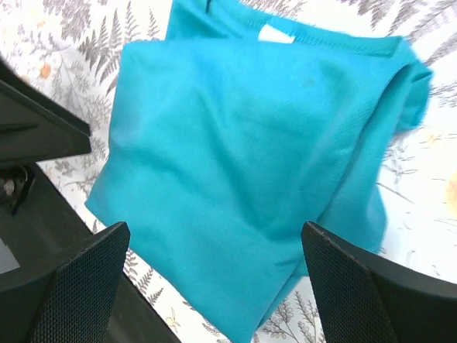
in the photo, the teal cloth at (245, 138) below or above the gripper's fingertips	above
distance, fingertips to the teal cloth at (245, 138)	8.3cm
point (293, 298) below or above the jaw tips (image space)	below
